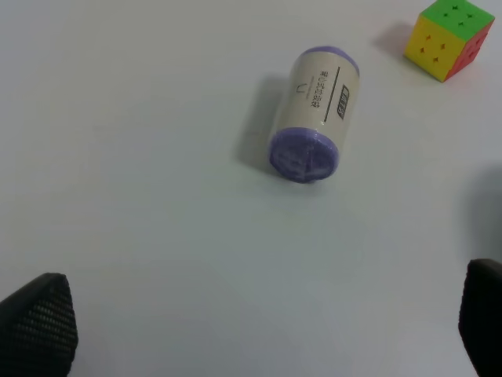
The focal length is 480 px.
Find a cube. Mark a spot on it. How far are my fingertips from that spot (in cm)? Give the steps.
Where the fingertips would meet: at (267, 301), depth ≈ 12.0 cm
Cube: at (448, 37), depth ≈ 47.0 cm
Ahead = object depth − fingertip depth = 47.0 − 12.0 = 35.0 cm
Right of the fingertips ≈ 18.6 cm
Down from the fingertips ≈ -17.6 cm
Straight-line distance = √(ahead² + right² + down²) = √(35.0² + 18.6² + (-17.6)²) = 43.4 cm
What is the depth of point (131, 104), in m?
0.474
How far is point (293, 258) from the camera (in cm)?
39.2
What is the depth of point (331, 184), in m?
0.433
